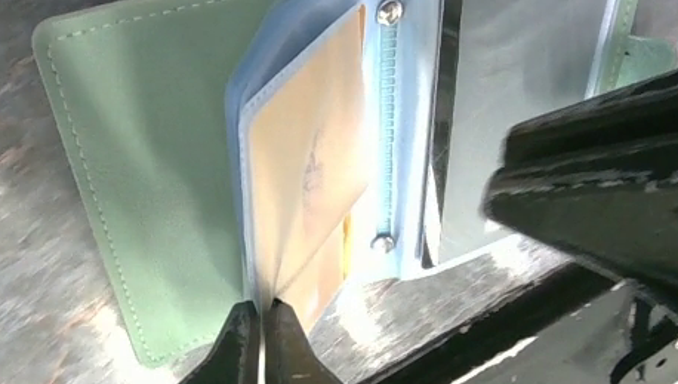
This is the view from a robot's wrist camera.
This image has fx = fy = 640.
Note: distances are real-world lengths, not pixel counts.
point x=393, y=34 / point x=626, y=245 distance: 75 mm
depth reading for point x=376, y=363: 236 mm
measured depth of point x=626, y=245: 118 mm
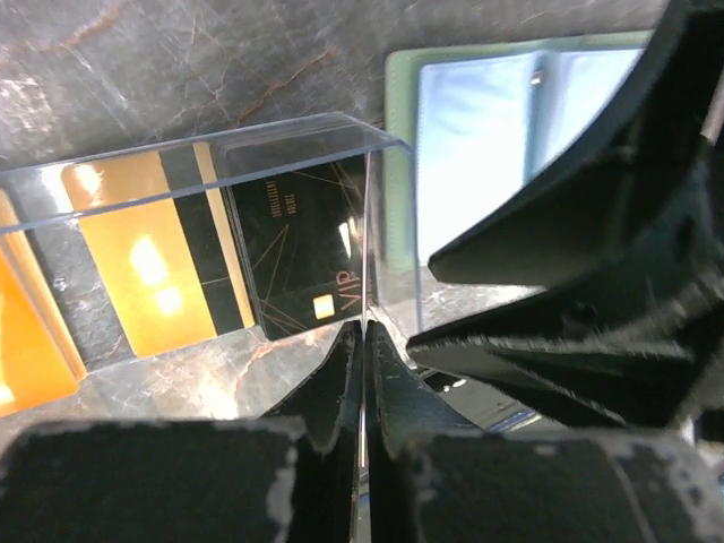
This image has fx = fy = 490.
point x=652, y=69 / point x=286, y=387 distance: 217 mm
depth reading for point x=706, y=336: 90 mm
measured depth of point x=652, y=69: 110 mm
